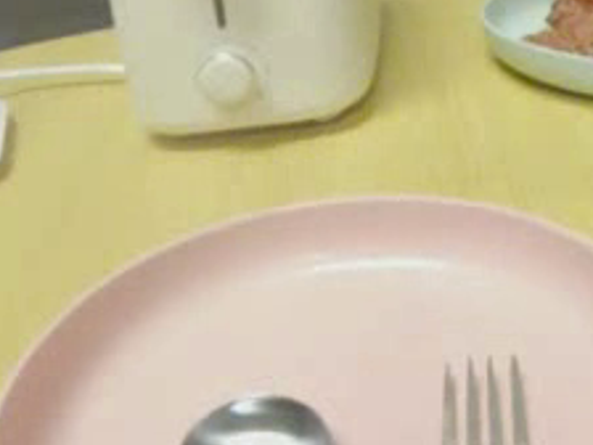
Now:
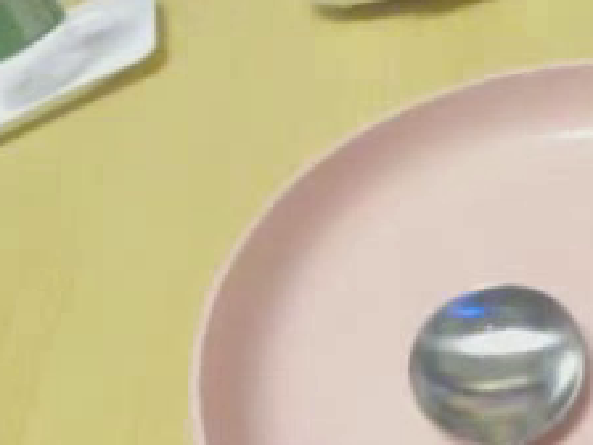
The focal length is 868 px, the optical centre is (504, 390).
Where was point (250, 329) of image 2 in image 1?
[40, 419]
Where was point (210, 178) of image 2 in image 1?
[29, 284]
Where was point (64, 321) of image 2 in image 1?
out of view
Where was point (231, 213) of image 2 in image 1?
[42, 316]
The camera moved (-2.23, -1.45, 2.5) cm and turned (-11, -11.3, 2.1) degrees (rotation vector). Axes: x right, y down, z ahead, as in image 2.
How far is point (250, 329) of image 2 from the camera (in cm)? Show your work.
In image 1: (40, 419)
Lens distortion: too large to triangulate
Depth ≈ 24.1 cm
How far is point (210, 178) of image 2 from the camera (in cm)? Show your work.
In image 1: (29, 284)
Lens distortion: too large to triangulate
Depth ≈ 33.0 cm
